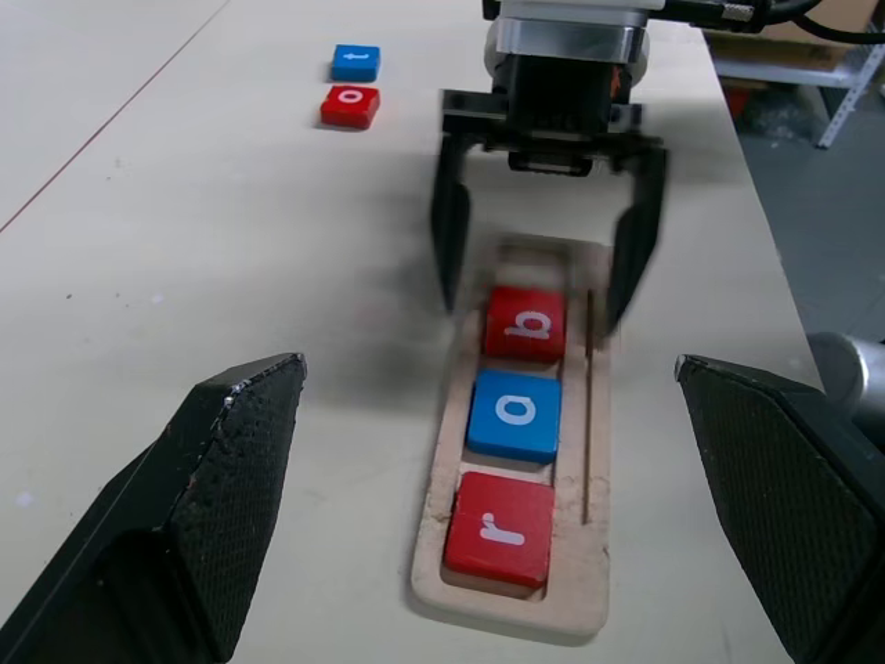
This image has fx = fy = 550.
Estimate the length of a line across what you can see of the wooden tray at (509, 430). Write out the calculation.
True span: about 6.1 cm
Opposite edges: (441, 422), (609, 443)
Span in pixels = sqrt((609 - 441)^2 + (443 - 422)^2) = 169 px
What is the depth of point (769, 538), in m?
0.074
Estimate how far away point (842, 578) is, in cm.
6.1
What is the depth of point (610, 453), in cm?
19.7
